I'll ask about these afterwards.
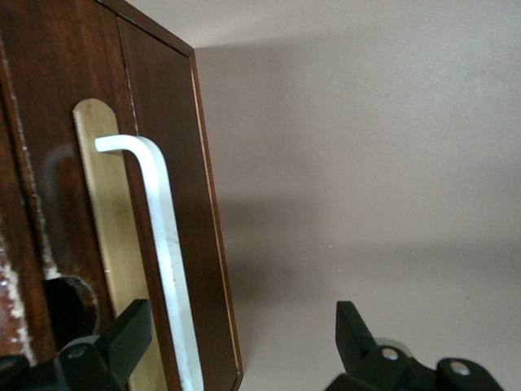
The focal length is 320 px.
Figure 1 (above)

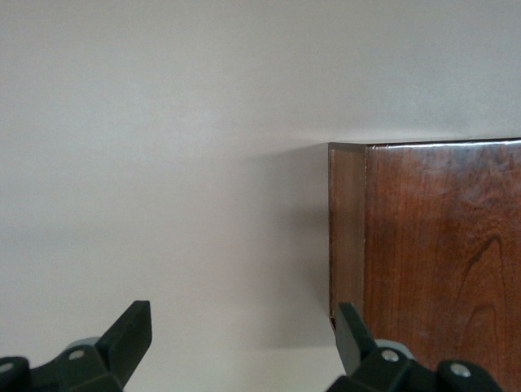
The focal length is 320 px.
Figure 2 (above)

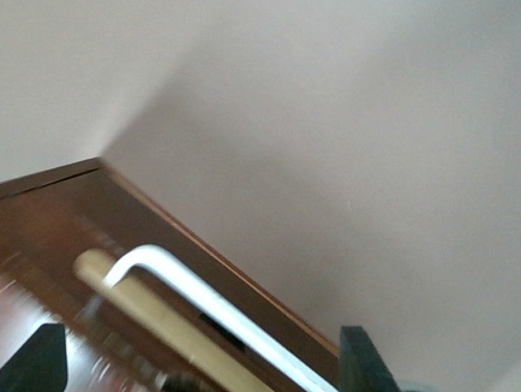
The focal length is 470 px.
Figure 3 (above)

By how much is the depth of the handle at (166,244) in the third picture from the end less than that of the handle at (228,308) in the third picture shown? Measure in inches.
4.3 in
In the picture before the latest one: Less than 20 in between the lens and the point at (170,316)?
no
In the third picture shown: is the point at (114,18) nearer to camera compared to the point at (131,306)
no
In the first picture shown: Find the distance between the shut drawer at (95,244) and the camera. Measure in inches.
6.2 in
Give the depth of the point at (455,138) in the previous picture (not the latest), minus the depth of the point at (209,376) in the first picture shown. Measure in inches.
11.7 in
